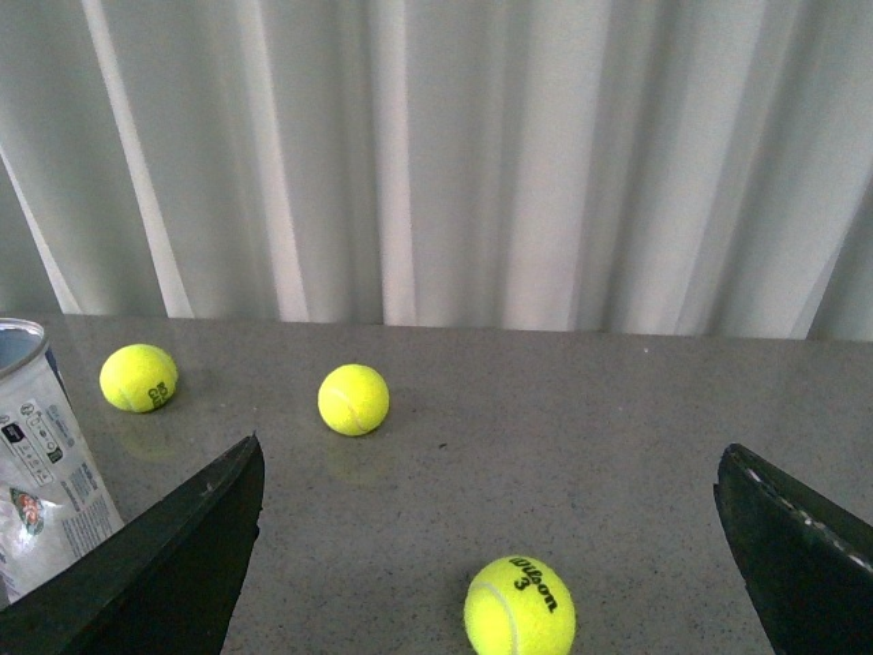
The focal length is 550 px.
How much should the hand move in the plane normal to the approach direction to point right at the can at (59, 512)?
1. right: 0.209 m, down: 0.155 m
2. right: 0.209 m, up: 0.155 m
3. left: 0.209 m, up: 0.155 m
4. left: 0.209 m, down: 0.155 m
4
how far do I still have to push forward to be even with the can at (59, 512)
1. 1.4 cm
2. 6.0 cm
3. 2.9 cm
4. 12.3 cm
4
